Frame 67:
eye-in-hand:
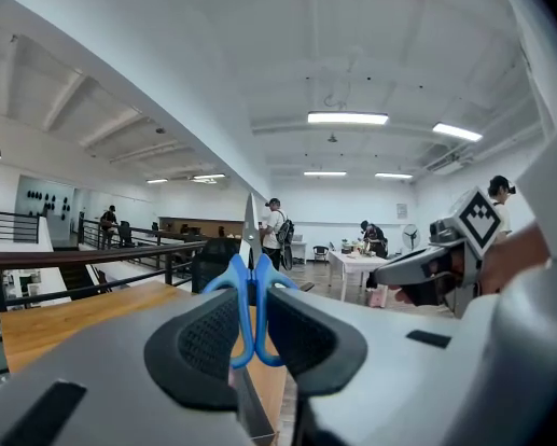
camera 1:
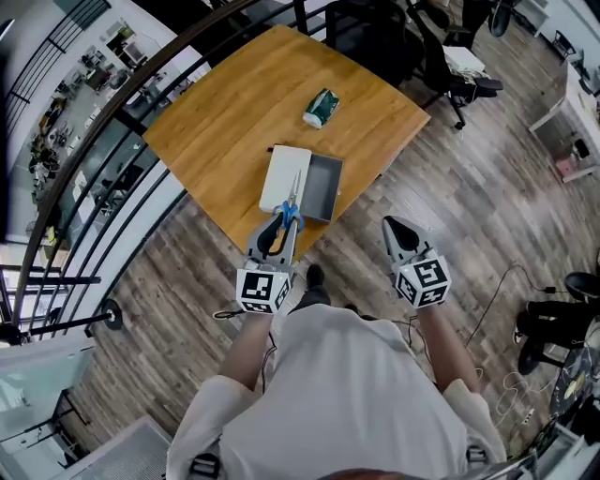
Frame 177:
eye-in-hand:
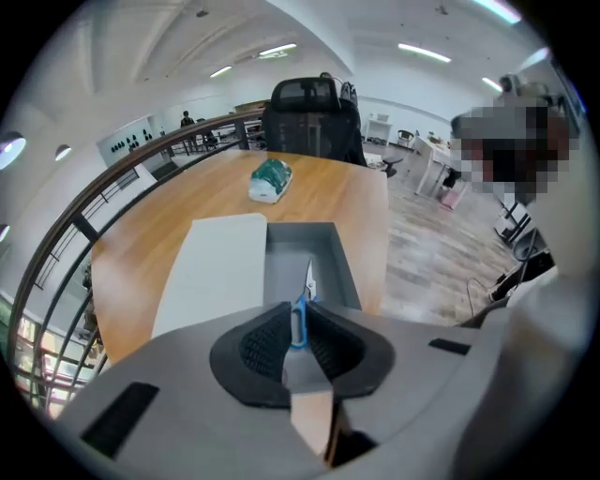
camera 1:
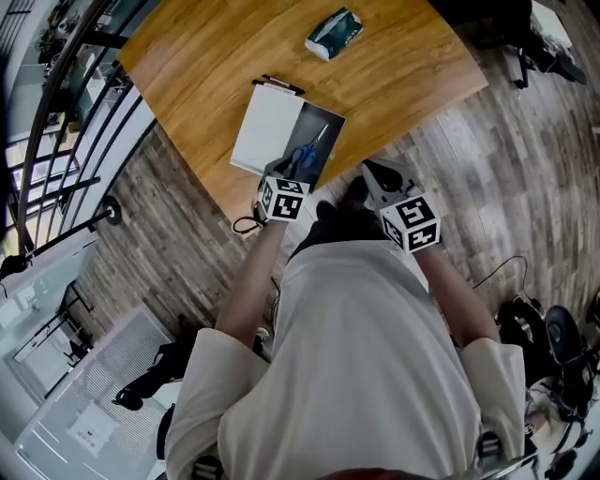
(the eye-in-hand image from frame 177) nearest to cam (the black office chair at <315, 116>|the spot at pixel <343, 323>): The spot at pixel <343, 323>.
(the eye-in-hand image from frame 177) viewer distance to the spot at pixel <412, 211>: 1.6 m.
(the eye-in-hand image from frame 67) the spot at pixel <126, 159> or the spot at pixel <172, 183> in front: The spot at pixel <126, 159>.
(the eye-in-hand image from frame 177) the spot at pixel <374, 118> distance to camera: 3.7 m.
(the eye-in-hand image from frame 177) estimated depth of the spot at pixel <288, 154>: 0.7 m.
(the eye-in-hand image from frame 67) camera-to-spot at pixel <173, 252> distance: 1.3 m.
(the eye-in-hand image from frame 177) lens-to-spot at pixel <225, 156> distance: 0.8 m.
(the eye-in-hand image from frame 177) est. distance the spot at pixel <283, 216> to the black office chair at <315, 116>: 0.6 m.
